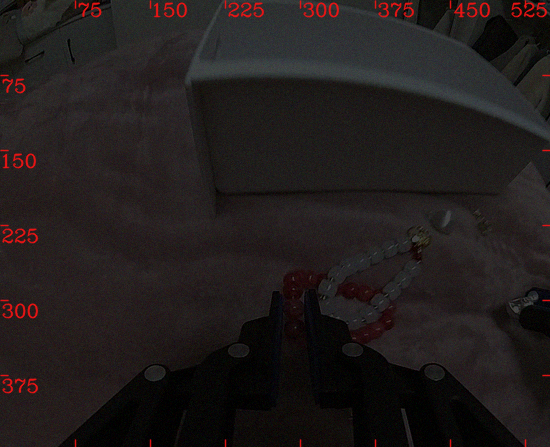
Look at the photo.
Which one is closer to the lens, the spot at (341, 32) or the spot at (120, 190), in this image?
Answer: spot at (120, 190)
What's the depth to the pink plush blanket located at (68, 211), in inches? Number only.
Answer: 6.3
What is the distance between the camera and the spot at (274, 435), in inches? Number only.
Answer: 4.0
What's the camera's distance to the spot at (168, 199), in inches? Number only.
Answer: 6.9
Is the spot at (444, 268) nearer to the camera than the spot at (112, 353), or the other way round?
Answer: spot at (112, 353)
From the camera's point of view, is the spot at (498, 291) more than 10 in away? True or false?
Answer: false
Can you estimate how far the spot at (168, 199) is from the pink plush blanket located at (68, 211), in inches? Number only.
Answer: 3.4
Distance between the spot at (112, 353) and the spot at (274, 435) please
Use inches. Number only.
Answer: 3.8
